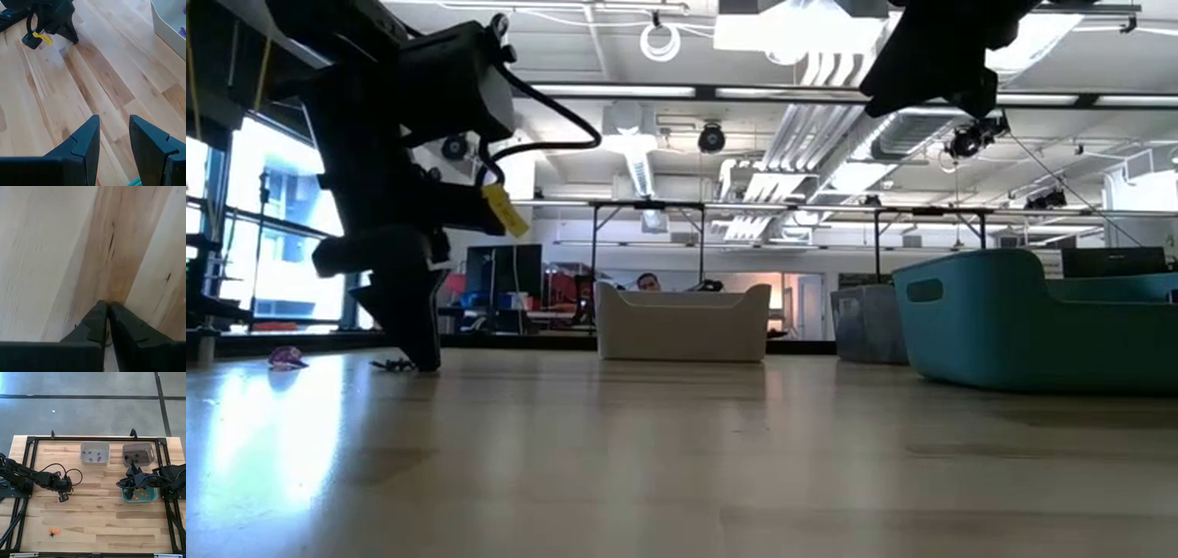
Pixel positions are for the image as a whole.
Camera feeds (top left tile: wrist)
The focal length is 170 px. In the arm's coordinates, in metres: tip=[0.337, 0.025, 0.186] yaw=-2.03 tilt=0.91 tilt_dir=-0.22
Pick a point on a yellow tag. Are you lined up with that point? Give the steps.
Yellow tag: pixel (42, 37)
Where the gripper would land, going straight down: (141, 161)
Gap right in the picture: about -0.182 m
Gap up in the picture: about 0.250 m
Picture right, in the arm's axes = (cos(yaw), sin(yaw)) = (cos(-2.03), sin(-2.03)) = (-0.443, -0.896)
Picture up, in the arm's axes = (-sin(yaw), cos(yaw)) = (0.896, -0.443)
Move = gap right * picture right + gap up * picture up = -0.182 * (-0.443, -0.896) + 0.250 * (0.896, -0.443) = (0.305, 0.052) m
New position = tip + move = (0.337, 0.025) + (0.305, 0.052) = (0.642, 0.077) m
Length of the move = sqrt(0.305^2 + 0.052^2) = 0.309 m
Lined up (within 0.02 m)? 0.309 >= 0.02, so no
